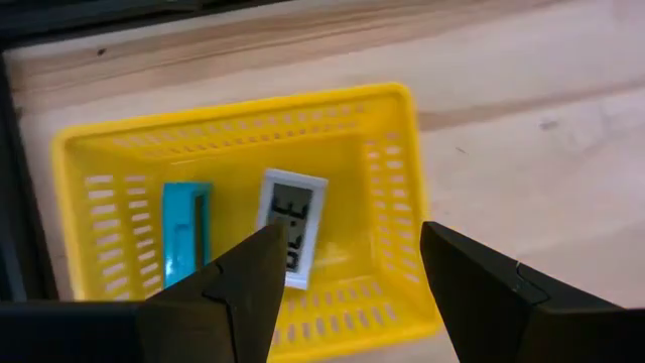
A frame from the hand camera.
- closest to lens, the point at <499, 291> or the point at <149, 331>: The point at <149, 331>
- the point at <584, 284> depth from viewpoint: 208 millimetres
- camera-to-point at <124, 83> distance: 186 millimetres
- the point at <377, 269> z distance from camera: 194 millimetres
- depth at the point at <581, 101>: 209 millimetres
